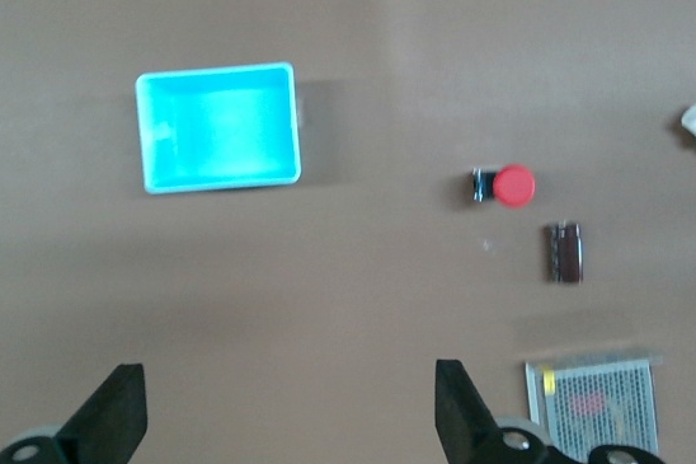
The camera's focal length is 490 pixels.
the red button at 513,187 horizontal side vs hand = right
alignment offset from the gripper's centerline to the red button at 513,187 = 19 centimetres to the right, 4 centimetres up
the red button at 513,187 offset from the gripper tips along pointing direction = 30 centimetres
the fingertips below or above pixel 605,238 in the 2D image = below
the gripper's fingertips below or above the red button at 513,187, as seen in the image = below
